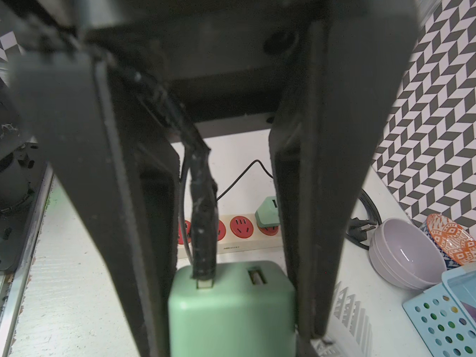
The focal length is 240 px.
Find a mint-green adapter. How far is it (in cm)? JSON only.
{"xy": [232, 321], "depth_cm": 6.7}
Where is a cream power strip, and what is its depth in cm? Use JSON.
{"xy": [241, 236], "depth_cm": 34.7}
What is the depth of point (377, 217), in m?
0.492
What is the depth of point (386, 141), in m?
0.623
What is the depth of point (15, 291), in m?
0.259
